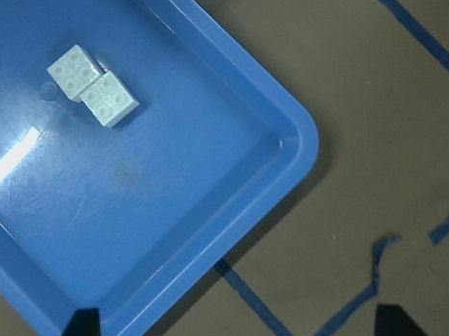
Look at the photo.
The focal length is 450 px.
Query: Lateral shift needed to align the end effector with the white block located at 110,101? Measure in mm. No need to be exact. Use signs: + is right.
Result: -85
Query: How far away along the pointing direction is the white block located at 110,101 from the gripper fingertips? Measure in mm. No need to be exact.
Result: 198
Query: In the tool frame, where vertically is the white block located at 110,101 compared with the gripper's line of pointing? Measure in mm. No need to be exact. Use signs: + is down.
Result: -80
